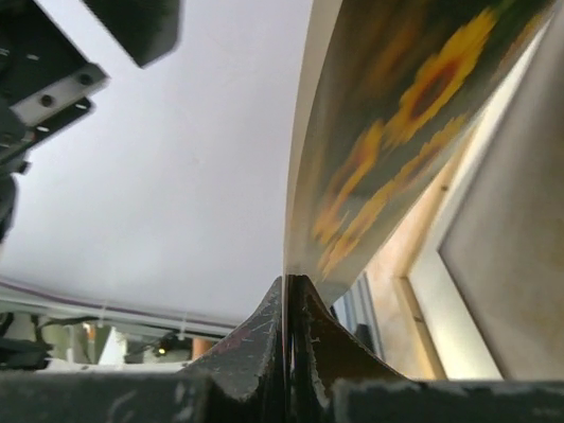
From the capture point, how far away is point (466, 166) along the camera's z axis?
37.0cm

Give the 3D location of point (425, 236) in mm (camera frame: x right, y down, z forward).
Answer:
(131, 23, 412)

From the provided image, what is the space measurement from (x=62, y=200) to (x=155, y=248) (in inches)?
5.98

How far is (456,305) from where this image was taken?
34.5 centimetres

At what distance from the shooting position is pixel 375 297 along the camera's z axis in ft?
1.73

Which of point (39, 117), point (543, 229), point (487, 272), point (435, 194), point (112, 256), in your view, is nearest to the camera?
point (39, 117)

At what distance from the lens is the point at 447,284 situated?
1.192 ft

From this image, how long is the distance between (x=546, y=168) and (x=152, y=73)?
46.7cm

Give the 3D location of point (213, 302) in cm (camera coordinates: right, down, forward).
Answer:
(-12.0, 16.1, 81.2)

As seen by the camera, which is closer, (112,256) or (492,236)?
(492,236)

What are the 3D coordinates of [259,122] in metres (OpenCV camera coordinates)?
(-0.030, -0.119, 0.618)

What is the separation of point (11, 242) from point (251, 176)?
398 mm

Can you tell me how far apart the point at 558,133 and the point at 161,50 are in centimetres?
23.2

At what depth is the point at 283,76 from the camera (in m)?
0.58

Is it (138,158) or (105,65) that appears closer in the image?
(105,65)

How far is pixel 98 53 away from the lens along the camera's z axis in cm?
56.5

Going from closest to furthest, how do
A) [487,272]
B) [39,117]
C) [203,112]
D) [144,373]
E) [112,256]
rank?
[144,373]
[39,117]
[487,272]
[203,112]
[112,256]

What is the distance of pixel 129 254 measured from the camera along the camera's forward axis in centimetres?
74.8

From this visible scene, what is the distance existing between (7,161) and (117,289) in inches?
25.57

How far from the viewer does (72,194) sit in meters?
0.68

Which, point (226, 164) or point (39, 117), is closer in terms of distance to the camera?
point (39, 117)

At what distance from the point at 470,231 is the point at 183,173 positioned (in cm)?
42.9

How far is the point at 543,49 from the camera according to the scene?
0.30 meters
